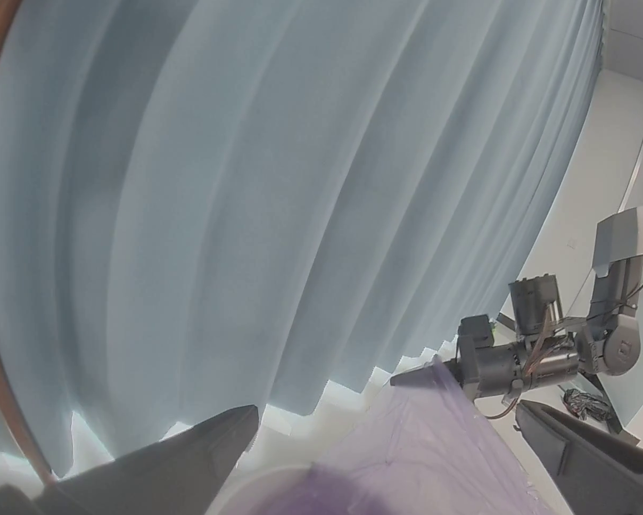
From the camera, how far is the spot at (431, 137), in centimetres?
41.7 centimetres
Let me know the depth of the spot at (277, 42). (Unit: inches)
11.6 inches
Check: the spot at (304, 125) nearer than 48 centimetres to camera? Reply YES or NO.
YES
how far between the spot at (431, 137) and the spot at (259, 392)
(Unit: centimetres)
51.1 centimetres
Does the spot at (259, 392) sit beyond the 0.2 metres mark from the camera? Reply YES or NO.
YES
